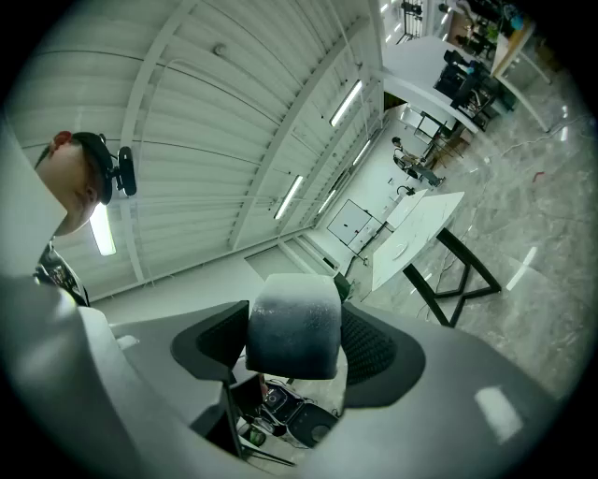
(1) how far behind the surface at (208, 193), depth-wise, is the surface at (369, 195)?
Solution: 2.97 meters
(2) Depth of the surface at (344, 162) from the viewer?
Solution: 4.67 meters
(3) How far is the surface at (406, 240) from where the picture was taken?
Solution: 0.79 meters
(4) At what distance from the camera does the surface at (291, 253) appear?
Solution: 4.68 meters
